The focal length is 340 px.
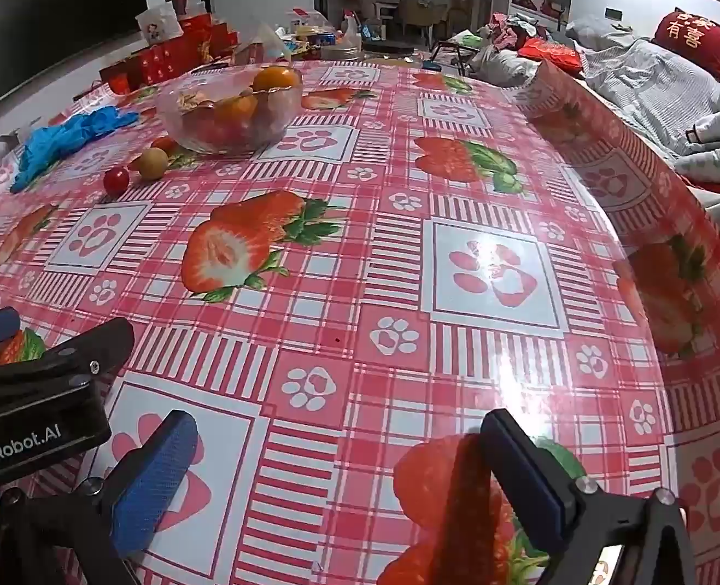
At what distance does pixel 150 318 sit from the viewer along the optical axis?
136mm

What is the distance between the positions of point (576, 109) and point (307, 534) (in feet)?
1.438

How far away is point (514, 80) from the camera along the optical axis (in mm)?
1464

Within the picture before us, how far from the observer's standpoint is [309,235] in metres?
0.174

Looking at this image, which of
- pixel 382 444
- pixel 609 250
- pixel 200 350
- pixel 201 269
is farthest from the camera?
pixel 609 250

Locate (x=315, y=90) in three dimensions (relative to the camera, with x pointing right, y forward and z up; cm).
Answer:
(-4.8, 34.8, 24.3)

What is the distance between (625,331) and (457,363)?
10.8 centimetres

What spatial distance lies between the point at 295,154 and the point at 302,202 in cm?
6.6

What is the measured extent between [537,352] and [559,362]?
0.040ft

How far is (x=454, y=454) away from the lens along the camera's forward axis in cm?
10.5

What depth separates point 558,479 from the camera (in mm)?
65

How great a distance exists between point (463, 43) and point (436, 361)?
2413mm

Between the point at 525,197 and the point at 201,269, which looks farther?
the point at 525,197

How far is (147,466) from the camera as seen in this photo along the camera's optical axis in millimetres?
64

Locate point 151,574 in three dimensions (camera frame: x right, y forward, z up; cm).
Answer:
(-7.0, 6.6, -9.5)

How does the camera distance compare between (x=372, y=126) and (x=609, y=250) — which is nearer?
(x=609, y=250)

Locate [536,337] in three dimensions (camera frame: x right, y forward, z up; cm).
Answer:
(8.1, 13.8, -1.9)

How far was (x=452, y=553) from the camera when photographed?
0.267ft

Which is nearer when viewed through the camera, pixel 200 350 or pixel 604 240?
pixel 200 350

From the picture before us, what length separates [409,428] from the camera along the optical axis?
0.111 m

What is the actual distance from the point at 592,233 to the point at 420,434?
0.620 ft

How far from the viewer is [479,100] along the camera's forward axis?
1.181 feet

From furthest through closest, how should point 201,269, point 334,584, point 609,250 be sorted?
1. point 609,250
2. point 201,269
3. point 334,584
